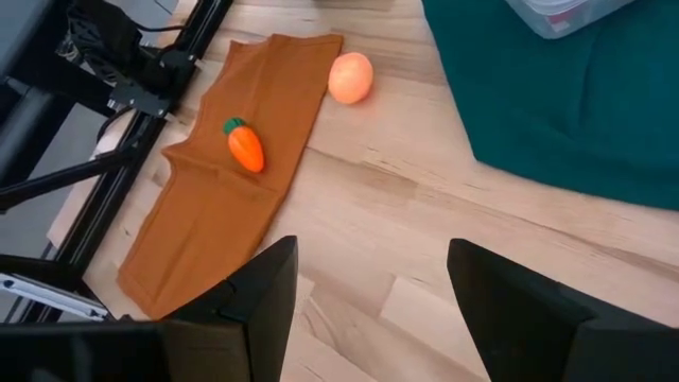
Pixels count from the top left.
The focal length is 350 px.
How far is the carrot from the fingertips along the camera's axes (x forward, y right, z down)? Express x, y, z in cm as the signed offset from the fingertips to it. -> (33.6, -13.0, -8.9)
